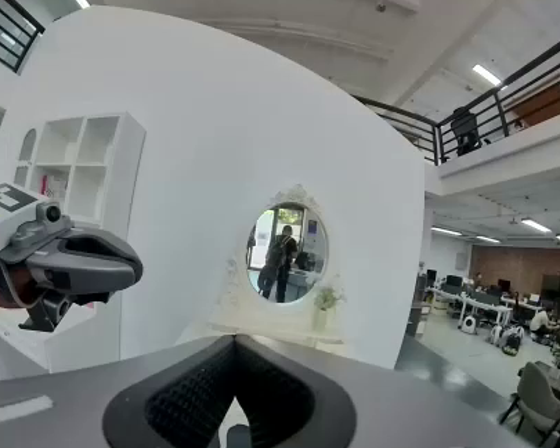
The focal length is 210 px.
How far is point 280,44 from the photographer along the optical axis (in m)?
4.18

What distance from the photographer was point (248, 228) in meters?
1.17

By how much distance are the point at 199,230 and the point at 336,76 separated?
16.745ft

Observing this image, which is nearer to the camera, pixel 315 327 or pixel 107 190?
pixel 107 190

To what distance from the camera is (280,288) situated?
1214 millimetres

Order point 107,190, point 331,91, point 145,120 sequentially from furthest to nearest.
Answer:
1. point 331,91
2. point 145,120
3. point 107,190

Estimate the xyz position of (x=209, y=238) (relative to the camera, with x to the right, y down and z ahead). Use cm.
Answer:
(-39.7, 8.3, 113.3)

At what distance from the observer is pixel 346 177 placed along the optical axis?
4.196 ft

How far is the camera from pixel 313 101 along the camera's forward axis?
50.79 inches

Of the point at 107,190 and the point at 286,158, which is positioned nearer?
the point at 107,190

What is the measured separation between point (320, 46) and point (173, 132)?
528.9cm

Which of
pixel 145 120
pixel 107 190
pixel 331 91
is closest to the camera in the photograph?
pixel 107 190

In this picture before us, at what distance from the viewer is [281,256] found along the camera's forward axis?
4.005 feet

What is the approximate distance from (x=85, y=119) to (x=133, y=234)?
80.9 cm

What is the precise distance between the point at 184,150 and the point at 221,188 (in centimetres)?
34.7

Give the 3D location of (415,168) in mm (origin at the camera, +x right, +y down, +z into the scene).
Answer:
(988, -397, 1413)

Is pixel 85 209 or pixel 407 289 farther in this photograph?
pixel 407 289

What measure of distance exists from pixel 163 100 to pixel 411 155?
176.7 cm

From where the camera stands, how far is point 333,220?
1.24m

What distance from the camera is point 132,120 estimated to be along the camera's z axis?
97.4 centimetres

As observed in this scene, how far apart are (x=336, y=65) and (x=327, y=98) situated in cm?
440.1

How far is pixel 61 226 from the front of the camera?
0.493ft

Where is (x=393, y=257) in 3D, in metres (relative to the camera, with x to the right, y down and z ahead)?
(0.743, 0.215, 1.320)
